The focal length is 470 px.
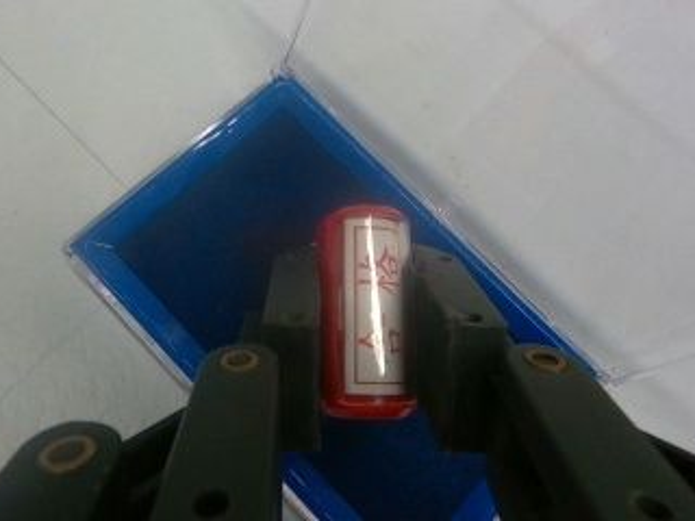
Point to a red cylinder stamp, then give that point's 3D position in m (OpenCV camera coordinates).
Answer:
(365, 311), at (0.003, 0.010, 0.090)

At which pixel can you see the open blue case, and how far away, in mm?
(220, 207), 135 mm

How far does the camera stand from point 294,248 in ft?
0.432

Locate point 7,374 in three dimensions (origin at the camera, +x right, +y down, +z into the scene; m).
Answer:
(-0.099, 0.033, 0.131)

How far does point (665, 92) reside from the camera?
0.185m

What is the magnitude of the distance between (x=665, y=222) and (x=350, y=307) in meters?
0.141

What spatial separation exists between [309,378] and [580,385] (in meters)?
0.039

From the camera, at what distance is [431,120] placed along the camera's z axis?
168 millimetres

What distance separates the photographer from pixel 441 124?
16.8 cm

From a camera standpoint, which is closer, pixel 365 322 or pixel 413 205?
pixel 365 322

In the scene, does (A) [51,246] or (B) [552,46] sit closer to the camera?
(A) [51,246]

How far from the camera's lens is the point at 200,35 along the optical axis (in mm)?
163

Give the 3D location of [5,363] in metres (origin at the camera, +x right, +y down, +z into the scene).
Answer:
(-0.100, 0.030, 0.131)

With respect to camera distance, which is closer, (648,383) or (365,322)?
(365,322)

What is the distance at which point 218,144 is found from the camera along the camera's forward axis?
0.138 metres

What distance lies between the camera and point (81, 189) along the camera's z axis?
14.5 cm

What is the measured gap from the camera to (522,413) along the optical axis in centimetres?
6.4

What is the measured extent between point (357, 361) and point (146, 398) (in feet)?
0.263

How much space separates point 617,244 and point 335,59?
118 millimetres
